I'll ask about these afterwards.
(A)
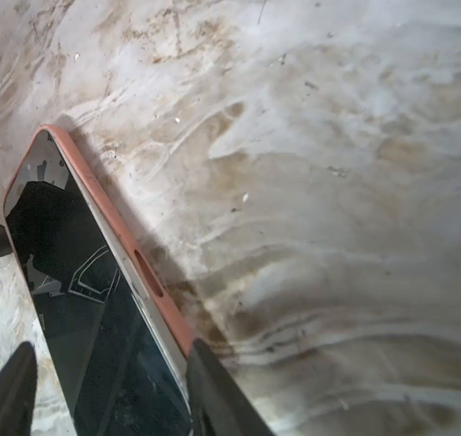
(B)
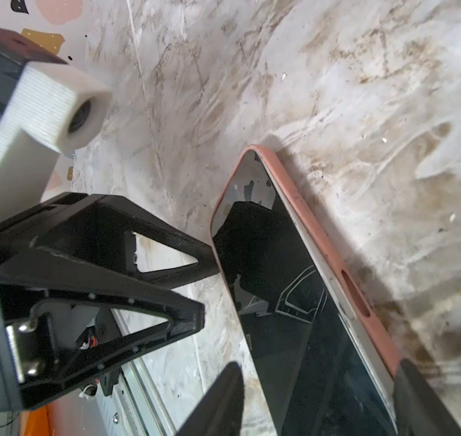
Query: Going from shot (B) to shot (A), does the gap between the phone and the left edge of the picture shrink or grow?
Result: Shrink.
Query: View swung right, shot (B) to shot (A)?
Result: Yes.
